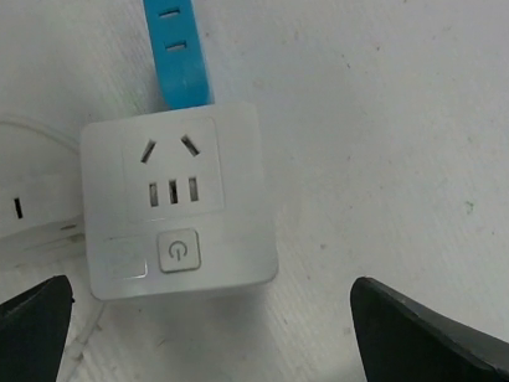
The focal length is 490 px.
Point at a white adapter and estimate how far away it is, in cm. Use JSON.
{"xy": [6, 223], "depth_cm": 15.8}
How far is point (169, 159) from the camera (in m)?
0.154
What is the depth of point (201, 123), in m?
0.155
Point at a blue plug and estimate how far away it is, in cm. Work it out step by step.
Location: (176, 37)
Edges: (152, 46), (198, 36)
Size in pixels = √((198 - 152)² + (46 - 36)²) = 47 px
Physical size ≈ 1.6 cm
Distance = focal length × physical size / size in pixels = 490 × 1.6 / 47 = 16.7 cm
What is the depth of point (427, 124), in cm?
23.8
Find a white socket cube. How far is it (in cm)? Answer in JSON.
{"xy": [176, 201], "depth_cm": 15.2}
